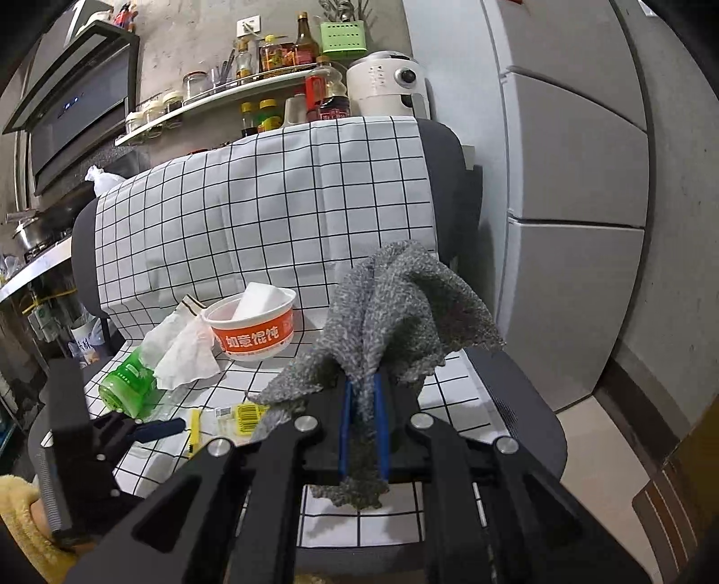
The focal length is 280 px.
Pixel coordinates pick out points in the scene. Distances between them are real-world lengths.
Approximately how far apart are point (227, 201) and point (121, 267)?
26.5 cm

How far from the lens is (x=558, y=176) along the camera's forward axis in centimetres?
34.7

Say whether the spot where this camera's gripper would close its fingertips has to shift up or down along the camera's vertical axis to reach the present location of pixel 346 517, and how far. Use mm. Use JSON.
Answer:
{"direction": "down", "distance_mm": 133}

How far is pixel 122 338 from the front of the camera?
1.505 feet

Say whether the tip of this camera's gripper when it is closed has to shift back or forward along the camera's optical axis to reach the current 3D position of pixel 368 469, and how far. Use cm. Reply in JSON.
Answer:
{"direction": "back", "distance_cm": 3.1}

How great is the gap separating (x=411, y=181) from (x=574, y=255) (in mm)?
354

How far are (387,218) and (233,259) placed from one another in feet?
0.839

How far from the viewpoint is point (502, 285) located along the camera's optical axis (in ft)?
1.594

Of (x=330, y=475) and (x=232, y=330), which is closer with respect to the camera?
(x=330, y=475)

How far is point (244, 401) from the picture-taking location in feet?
0.971

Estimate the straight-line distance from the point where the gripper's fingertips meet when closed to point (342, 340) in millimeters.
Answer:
29

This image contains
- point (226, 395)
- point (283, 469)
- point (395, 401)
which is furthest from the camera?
point (226, 395)

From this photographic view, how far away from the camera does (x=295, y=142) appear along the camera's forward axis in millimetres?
389

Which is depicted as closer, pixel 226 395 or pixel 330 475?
pixel 330 475

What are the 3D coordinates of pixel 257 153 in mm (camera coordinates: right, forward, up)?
(-165, 383, 244)

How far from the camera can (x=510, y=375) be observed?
0.292 meters

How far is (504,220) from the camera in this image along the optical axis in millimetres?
440

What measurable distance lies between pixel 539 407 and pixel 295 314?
1.264 feet

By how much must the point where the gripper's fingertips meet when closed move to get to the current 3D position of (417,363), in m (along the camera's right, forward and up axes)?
(0.024, -0.013, 0.010)

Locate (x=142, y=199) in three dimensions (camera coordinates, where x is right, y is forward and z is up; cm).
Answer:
(-40.2, 37.0, 19.2)

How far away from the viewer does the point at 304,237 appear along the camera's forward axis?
1.366ft

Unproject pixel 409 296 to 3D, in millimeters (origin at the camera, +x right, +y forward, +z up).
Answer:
(22, 118, 3)

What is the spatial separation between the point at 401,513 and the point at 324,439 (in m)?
0.167

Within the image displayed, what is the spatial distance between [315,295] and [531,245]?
38.0cm

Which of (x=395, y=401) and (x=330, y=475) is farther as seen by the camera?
(x=395, y=401)

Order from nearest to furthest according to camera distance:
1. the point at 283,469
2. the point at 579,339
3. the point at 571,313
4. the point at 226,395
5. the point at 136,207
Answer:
the point at 283,469
the point at 226,395
the point at 136,207
the point at 571,313
the point at 579,339

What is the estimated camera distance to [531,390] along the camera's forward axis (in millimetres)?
263
